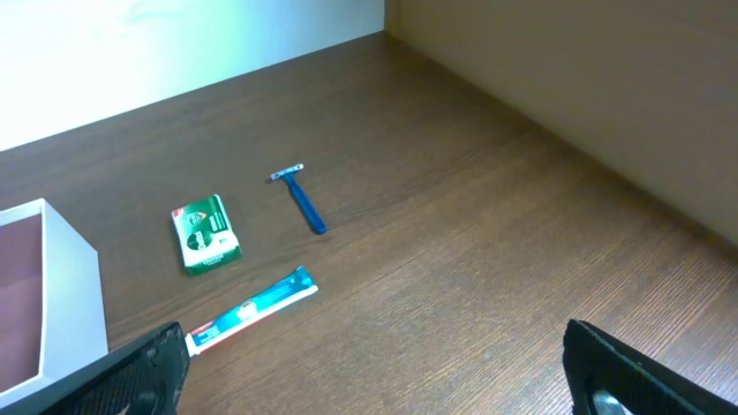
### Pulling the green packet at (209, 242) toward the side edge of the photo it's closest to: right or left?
left

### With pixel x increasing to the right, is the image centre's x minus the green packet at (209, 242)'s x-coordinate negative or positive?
positive

